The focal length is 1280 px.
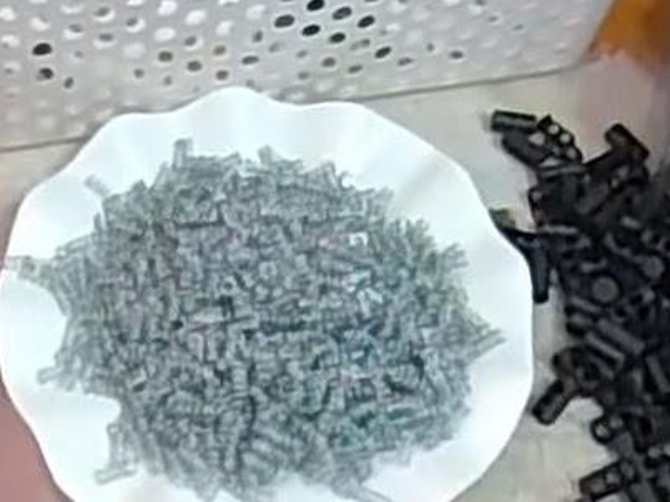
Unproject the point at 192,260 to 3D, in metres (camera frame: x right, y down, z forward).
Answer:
(-0.049, 0.003, 0.438)

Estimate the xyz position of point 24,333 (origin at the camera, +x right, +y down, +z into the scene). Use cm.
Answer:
(-10.6, 2.8, 43.5)

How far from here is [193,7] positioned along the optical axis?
0.453 metres

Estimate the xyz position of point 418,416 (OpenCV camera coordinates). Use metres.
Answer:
(0.027, 0.055, 0.436)

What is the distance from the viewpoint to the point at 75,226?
0.467 m

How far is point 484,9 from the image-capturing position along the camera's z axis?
499 millimetres

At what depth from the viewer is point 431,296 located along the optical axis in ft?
1.482

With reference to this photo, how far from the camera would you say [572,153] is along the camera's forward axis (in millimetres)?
532

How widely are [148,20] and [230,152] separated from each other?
0.221ft

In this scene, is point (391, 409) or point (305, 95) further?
point (305, 95)

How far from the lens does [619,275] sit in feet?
1.595

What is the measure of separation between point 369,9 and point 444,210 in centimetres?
8.1

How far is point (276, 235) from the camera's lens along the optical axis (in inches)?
17.01

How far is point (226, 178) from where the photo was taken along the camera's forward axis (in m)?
0.483

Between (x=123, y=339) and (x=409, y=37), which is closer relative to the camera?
(x=123, y=339)

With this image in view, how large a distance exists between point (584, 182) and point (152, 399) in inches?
7.90

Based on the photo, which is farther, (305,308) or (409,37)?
(409,37)

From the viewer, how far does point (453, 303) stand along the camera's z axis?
0.458 m

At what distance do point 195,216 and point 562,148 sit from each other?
0.543 ft

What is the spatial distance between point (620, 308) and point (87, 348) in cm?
19.2

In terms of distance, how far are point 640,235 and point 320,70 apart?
0.138 metres
